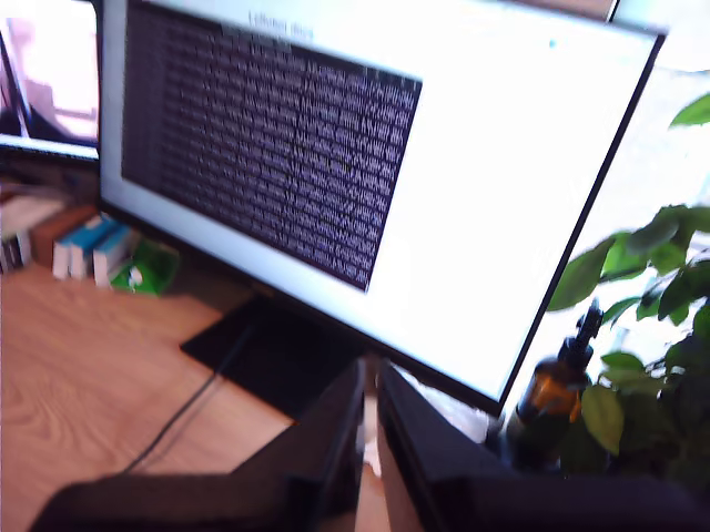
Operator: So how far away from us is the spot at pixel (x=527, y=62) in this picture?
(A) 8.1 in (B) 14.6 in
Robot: B
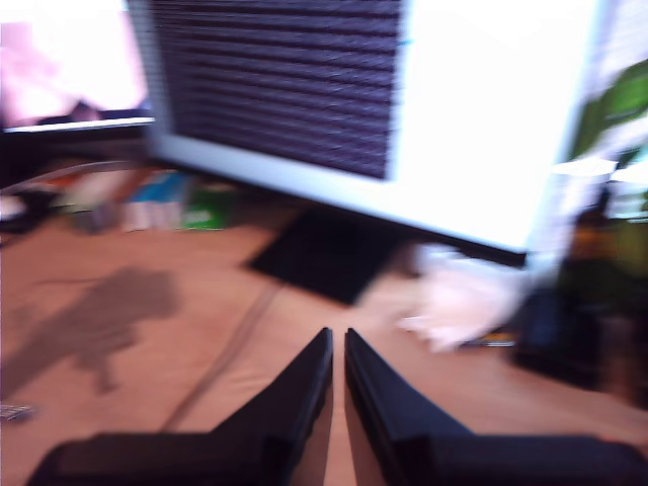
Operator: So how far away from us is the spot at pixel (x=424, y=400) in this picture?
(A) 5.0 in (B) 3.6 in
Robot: B
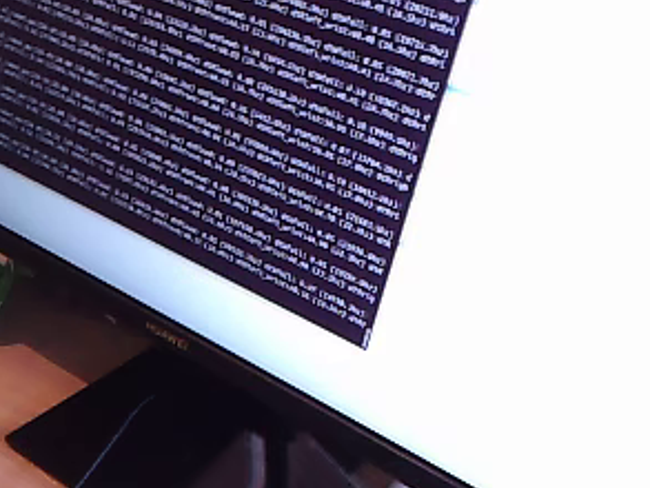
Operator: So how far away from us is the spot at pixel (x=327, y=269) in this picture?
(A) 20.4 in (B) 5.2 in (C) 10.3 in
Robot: A
